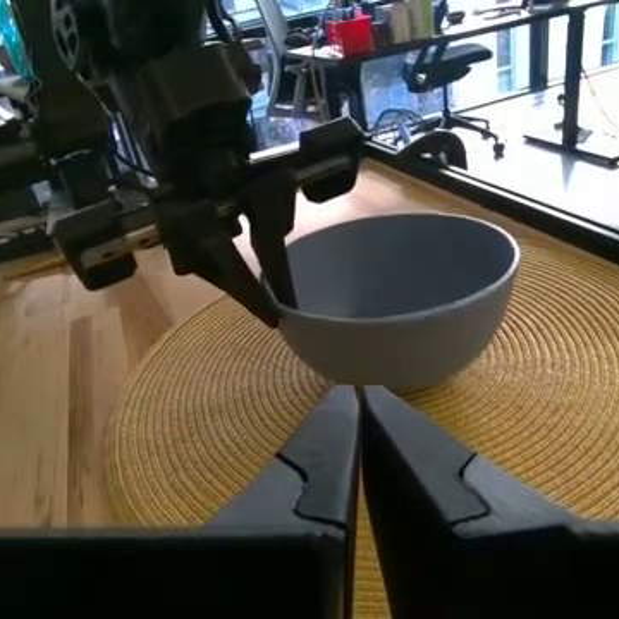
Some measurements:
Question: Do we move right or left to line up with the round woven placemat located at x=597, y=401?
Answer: right

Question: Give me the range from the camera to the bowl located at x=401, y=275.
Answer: 0.396 m

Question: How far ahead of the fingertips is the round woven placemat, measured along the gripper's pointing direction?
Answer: 0.168 m

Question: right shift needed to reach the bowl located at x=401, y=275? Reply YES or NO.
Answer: YES

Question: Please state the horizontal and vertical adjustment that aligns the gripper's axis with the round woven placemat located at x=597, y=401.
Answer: 0.143 m right and 0.094 m down

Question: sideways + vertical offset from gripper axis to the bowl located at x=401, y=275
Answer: 0.053 m right and 0.059 m down

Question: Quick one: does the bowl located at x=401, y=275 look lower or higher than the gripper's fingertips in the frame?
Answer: higher

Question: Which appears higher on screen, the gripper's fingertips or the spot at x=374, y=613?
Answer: the gripper's fingertips

